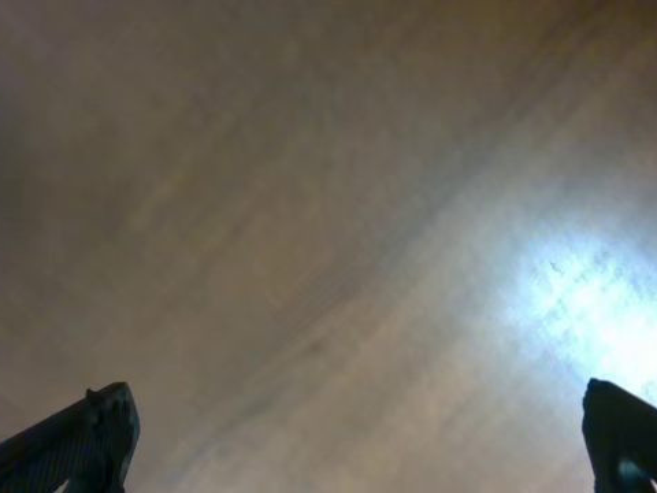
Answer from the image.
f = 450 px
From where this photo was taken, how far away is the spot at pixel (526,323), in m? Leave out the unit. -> 0.290
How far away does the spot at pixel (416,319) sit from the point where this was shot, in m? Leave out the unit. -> 0.286
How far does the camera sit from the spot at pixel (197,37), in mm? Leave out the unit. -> 261
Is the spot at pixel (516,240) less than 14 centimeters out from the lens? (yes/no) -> no
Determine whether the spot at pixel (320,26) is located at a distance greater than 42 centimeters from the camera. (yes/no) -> no
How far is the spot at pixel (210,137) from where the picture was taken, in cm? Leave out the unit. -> 26.8
